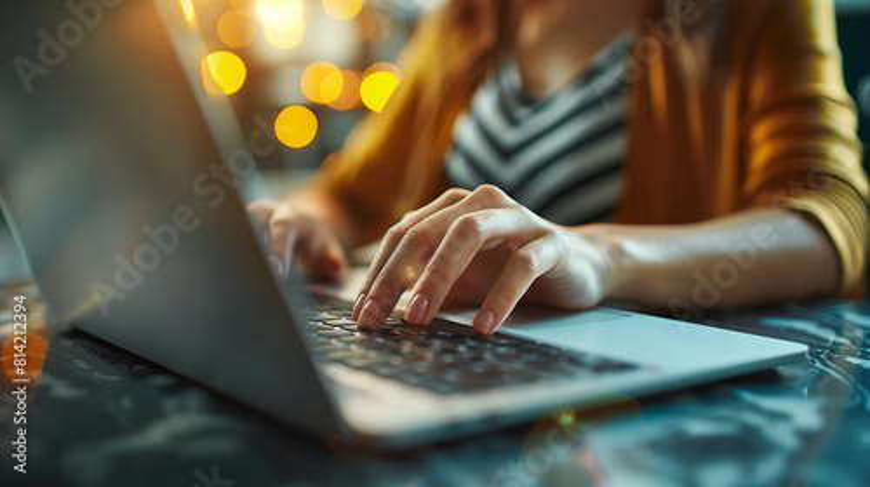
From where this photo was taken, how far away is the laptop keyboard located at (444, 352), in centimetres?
50.2
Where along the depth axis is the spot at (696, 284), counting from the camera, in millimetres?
737
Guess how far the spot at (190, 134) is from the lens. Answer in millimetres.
404
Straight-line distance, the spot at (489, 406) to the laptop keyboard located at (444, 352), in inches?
3.4
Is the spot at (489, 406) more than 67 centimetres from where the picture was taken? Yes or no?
no
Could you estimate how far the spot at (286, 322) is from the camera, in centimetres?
40.0
